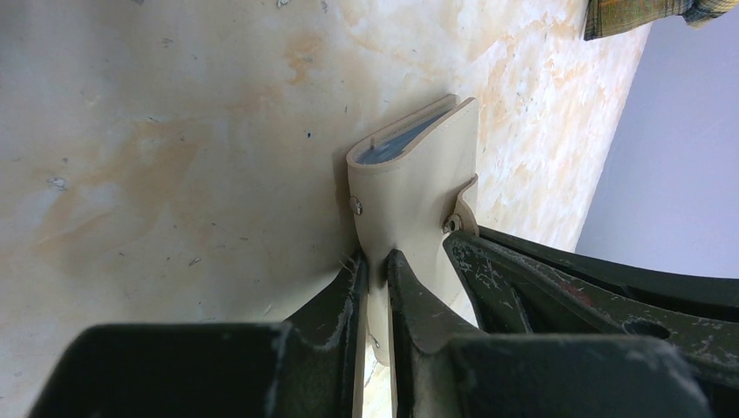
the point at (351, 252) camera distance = 15cm
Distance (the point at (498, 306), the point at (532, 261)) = 2cm
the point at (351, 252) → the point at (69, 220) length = 9cm
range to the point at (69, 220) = 8cm
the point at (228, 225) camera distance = 10cm
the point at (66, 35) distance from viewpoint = 7cm
